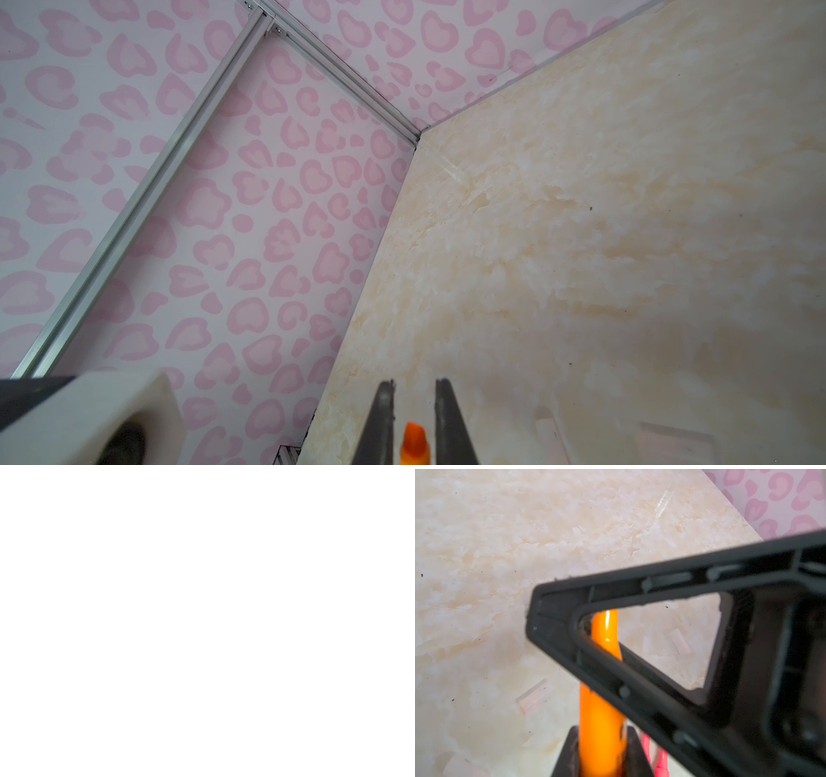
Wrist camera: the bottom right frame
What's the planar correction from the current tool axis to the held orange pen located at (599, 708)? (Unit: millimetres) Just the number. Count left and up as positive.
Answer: 0, 27
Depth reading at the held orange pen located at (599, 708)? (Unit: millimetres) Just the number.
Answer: 74
